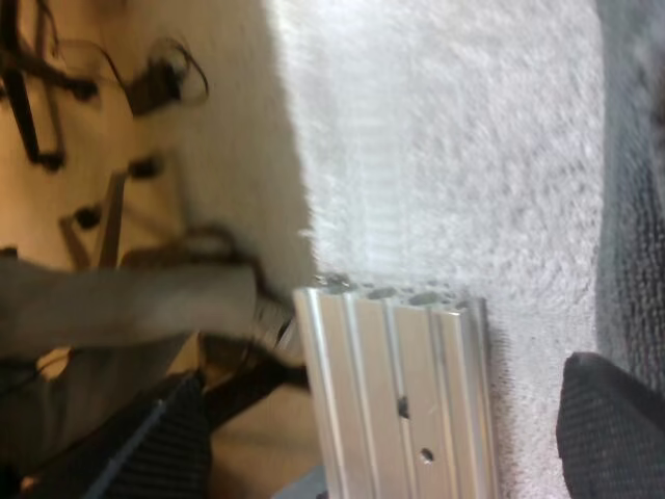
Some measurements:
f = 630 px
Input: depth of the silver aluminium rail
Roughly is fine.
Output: 10 in
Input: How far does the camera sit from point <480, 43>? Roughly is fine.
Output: 7 in
